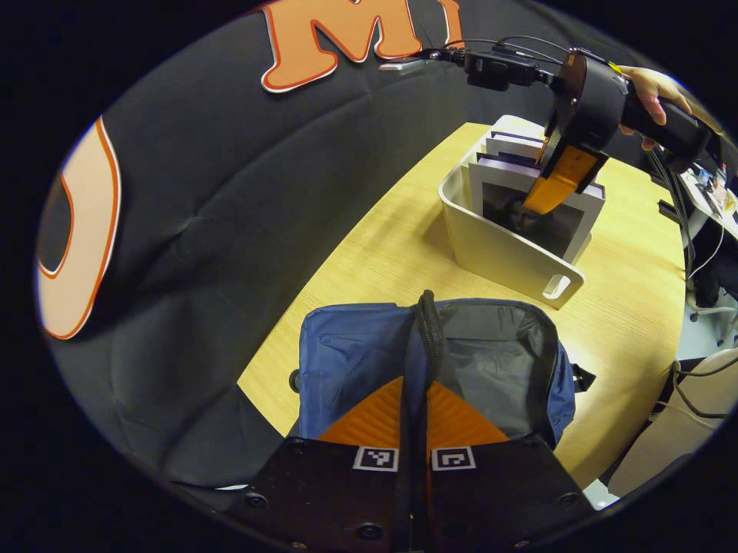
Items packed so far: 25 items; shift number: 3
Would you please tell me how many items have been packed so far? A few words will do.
25 items

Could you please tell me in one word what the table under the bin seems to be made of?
Wood

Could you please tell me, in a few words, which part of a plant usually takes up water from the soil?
The roots

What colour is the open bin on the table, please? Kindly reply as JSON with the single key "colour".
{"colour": "white"}

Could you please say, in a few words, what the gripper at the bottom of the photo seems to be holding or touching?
A blue and grey bag

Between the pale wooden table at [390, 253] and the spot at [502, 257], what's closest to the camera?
Depth-wise, of the pale wooden table at [390, 253] and the spot at [502, 257], the nearer is the spot at [502, 257].

